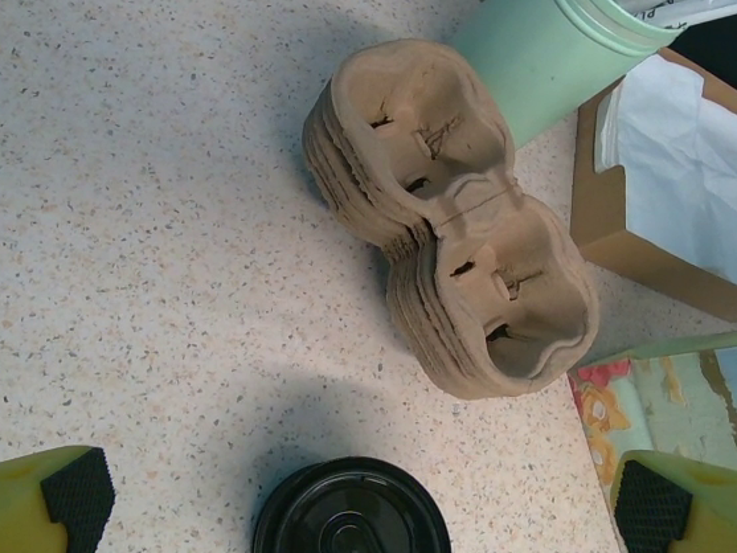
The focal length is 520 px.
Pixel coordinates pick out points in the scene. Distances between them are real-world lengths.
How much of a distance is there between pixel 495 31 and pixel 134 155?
0.250 meters

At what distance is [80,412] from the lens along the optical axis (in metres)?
0.268

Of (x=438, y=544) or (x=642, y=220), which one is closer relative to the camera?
(x=438, y=544)

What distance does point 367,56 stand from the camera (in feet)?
0.945

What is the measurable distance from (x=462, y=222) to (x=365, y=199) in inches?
2.16

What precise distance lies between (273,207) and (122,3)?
170mm

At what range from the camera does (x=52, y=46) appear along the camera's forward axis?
0.313m

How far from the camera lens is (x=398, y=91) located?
0.324 m

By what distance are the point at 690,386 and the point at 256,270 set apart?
11.04 inches

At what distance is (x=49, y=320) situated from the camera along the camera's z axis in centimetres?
27.3

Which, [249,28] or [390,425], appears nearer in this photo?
[390,425]

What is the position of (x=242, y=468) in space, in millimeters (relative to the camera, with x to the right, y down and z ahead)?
(-73, 112, 294)

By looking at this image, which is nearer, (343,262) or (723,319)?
(343,262)

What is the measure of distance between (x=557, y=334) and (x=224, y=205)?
0.729ft

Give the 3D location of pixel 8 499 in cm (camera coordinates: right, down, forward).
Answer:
(-5.0, 3.1, 6.8)

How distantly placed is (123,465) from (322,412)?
11.6 cm

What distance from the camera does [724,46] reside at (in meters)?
0.566

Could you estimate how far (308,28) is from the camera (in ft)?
1.299

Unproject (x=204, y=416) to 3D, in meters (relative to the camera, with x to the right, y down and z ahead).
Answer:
(-0.095, 0.081, 0.293)

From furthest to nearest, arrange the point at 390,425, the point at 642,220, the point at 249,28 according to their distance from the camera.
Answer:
the point at 642,220 → the point at 249,28 → the point at 390,425

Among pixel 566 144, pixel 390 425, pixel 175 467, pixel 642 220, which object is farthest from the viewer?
pixel 566 144

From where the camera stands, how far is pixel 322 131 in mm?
291

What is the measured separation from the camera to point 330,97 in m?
0.277
